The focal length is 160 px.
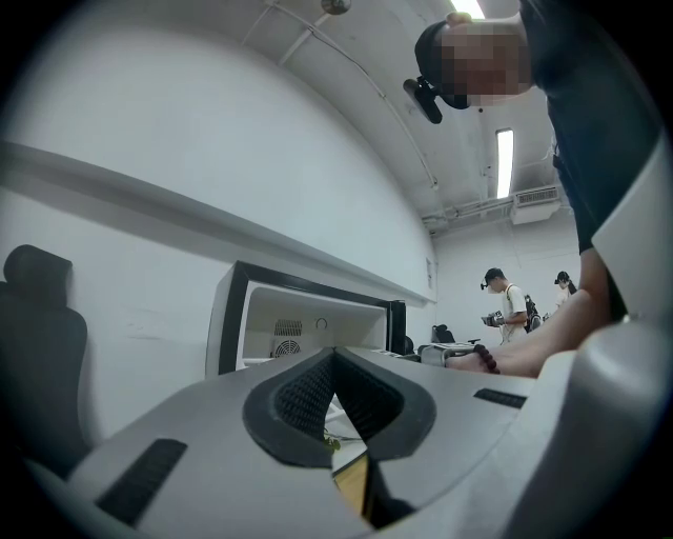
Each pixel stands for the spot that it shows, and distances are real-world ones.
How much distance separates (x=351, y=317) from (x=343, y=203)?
0.850m

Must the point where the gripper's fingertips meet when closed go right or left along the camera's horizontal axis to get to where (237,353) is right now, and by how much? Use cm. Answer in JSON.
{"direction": "left", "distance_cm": 13.0}

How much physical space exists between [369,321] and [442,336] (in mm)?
2919

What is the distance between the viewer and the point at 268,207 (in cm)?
66.4

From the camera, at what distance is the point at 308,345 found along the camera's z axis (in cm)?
47.8

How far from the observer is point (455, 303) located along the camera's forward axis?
2656 mm

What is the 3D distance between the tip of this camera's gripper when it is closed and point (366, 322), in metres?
0.381

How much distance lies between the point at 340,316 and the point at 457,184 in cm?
305.5

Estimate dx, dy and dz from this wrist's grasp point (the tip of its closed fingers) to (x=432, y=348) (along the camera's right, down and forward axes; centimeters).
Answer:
(12.8, 5.8, 7.6)

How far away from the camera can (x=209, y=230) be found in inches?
23.23

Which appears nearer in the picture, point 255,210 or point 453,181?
point 255,210

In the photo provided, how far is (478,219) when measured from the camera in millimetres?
2650

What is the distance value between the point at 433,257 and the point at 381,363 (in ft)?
12.001

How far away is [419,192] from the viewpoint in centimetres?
231.3

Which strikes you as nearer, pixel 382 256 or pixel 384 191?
pixel 382 256

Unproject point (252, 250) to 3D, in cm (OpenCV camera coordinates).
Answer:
(-40.4, -9.2, 73.0)

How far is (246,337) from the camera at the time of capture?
1.150 feet

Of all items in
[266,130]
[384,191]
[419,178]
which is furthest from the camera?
[419,178]

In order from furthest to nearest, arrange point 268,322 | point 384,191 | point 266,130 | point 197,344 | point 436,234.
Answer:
point 436,234 > point 384,191 > point 266,130 > point 197,344 > point 268,322

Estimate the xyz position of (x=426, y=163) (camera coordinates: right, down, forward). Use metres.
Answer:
(1.194, -1.371, 1.680)

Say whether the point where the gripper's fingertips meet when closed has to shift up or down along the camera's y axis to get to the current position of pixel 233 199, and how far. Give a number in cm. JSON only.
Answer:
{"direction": "up", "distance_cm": 33.4}

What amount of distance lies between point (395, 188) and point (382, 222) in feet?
3.195

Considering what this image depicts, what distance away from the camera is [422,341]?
7.125ft

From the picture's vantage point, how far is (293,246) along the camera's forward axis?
32.28 inches

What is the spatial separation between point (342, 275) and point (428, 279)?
2.037m

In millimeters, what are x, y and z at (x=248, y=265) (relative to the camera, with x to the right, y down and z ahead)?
(-116, -4, 198)
